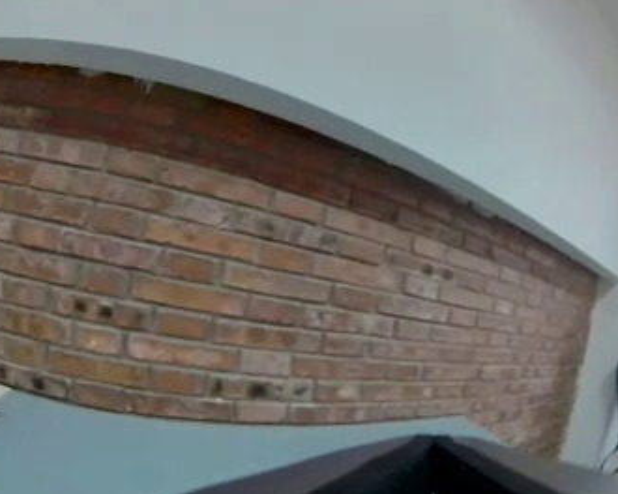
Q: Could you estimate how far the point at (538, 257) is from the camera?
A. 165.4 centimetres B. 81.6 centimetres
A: B
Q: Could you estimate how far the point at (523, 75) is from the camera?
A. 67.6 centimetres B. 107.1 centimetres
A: A
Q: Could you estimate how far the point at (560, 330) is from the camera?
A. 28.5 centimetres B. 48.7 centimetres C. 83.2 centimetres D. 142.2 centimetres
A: C
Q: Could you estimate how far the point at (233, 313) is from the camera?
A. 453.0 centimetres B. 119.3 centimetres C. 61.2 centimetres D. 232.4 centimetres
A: C
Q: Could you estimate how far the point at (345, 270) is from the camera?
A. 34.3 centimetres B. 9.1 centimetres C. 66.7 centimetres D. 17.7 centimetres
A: C
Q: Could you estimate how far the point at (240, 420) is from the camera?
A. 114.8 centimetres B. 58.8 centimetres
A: B
